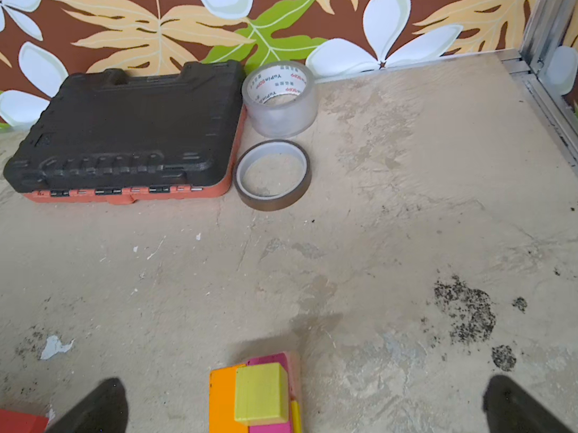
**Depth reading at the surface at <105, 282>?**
39.2 centimeters

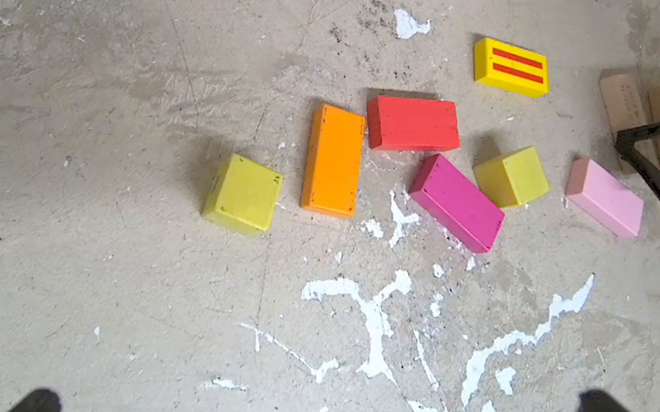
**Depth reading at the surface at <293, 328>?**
29.5 centimeters

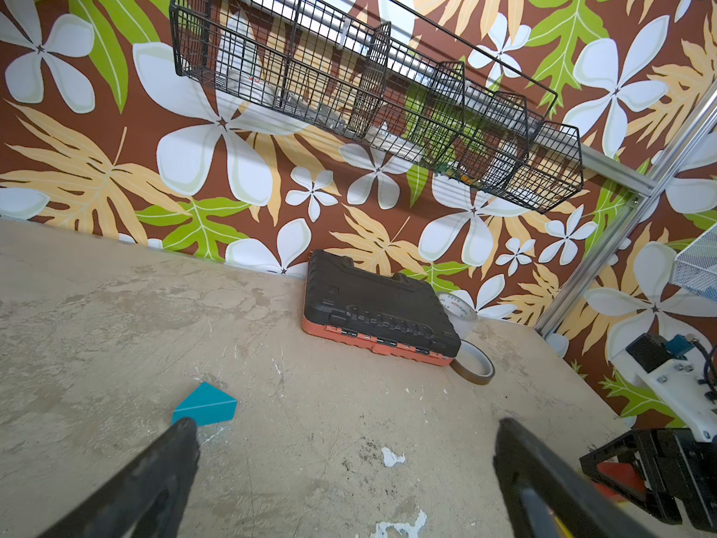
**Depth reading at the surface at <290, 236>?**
59.0 centimeters

